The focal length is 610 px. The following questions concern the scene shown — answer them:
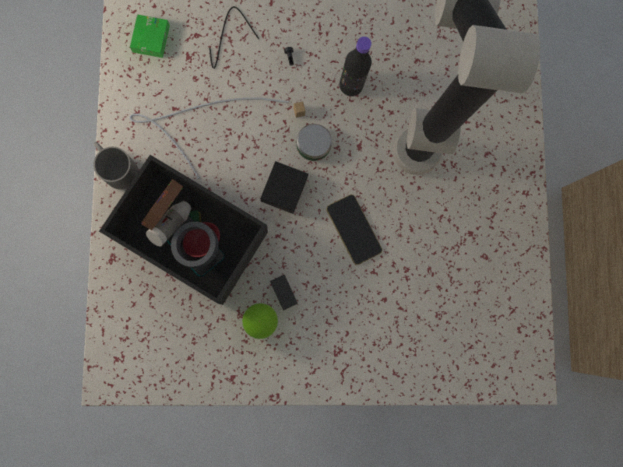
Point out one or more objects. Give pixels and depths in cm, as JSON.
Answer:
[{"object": "block", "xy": [283, 292], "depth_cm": 141.7}]

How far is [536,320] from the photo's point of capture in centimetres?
145.9

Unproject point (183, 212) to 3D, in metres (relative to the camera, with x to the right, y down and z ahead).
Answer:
(-0.285, -0.048, 1.365)

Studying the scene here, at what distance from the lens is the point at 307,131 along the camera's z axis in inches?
57.39

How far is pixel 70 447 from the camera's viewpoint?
2006 mm

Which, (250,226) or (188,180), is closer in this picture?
(188,180)

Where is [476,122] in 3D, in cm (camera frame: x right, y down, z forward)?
(41.1, -27.5, 152.0)

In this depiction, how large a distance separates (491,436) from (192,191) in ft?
4.43

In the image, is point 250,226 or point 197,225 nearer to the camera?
point 197,225

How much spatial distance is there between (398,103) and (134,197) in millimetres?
673

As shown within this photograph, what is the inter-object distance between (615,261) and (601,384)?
0.53m

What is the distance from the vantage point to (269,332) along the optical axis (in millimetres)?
1362

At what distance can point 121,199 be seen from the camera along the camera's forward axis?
4.350ft

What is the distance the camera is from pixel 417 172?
146.4cm

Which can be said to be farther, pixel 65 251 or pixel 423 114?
pixel 65 251

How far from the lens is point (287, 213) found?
146.3cm

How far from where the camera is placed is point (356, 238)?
4.773 feet

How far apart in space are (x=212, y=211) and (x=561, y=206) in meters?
1.37
